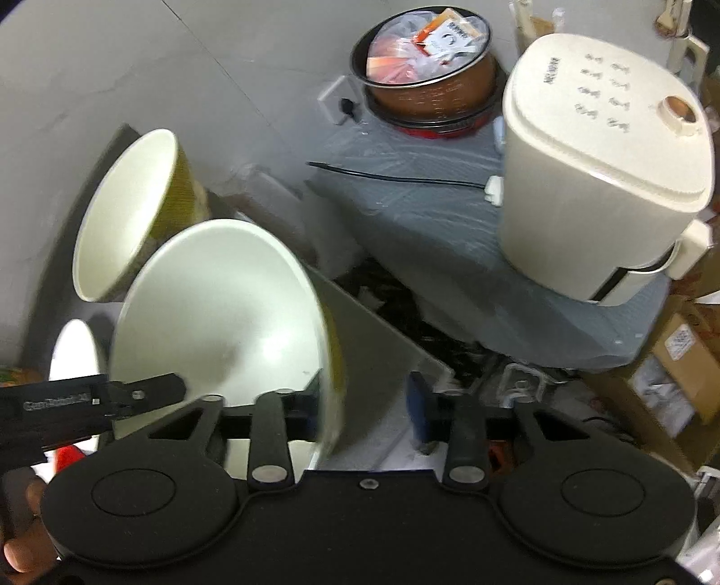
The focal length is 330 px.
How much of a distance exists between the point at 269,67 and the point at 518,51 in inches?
15.59

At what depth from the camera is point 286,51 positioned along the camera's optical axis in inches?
17.40

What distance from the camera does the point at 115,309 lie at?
27.0 centimetres

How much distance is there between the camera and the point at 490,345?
49.1 cm

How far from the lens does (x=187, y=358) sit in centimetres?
17.7

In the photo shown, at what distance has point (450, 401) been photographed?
0.302 feet

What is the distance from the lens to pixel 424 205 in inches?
17.80

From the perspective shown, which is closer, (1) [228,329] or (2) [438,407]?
(2) [438,407]

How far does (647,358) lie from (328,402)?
46.3 cm

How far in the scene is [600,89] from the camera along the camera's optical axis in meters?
0.171

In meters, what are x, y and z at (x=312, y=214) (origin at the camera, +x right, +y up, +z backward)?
(-0.108, 0.156, -0.606)

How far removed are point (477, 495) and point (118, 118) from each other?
52.3 cm

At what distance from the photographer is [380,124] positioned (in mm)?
517

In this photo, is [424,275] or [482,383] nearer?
[424,275]

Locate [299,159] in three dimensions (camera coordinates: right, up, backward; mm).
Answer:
(-144, 277, -620)

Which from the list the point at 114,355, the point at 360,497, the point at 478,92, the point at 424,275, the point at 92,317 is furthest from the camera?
the point at 424,275

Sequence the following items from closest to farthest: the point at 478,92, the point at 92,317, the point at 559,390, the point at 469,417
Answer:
the point at 469,417
the point at 92,317
the point at 478,92
the point at 559,390

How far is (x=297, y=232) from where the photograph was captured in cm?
64.2

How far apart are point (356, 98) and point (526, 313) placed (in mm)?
551

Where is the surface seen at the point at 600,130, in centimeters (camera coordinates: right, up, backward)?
(15.5, 11.3, -16.4)

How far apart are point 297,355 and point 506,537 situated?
14.6cm

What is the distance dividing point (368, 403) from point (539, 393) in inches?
21.06

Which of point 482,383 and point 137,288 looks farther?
point 482,383
